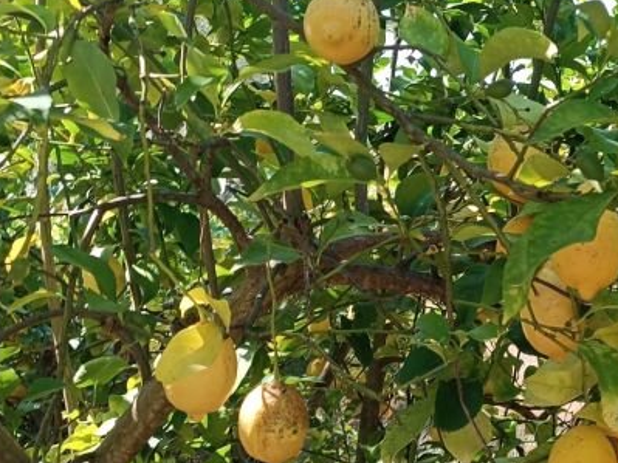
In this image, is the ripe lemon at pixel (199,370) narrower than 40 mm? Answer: no
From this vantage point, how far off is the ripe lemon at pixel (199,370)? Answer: ~1324 mm
